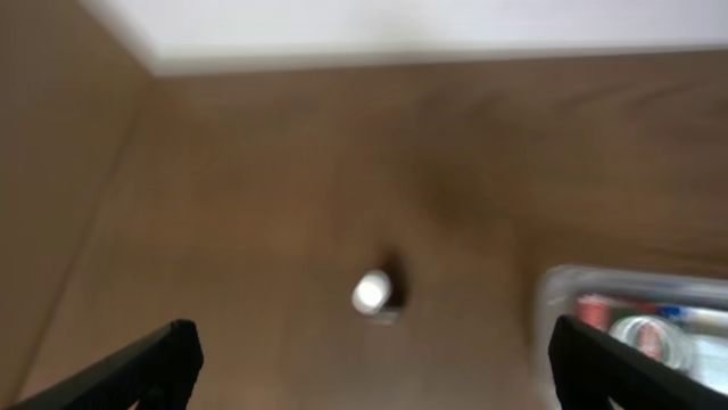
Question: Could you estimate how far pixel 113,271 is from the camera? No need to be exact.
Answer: Maybe 573mm.

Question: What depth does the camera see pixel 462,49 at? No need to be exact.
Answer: Somewhere near 557mm.

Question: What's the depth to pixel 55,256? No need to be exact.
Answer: Looks like 585mm.

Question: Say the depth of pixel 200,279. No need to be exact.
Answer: It's 539mm away.

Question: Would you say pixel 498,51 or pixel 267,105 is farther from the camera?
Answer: Pixel 267,105, it's more distant.

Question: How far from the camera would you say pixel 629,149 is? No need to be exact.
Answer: The camera is 490mm from pixel 629,149.

